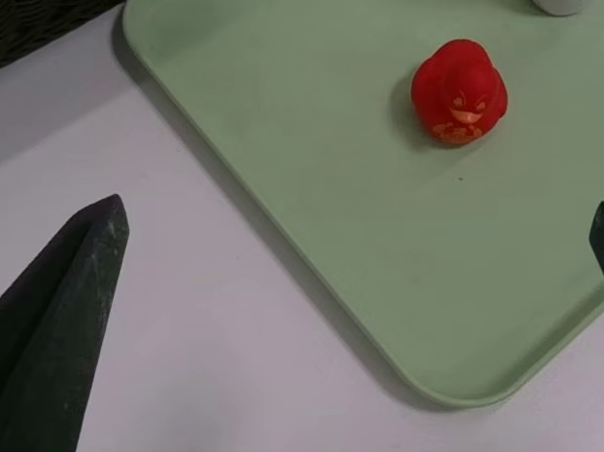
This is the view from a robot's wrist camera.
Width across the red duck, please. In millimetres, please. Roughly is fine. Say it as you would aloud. Forty-one millimetres.
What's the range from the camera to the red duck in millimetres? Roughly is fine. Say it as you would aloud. Two hundred eighty-one millimetres.
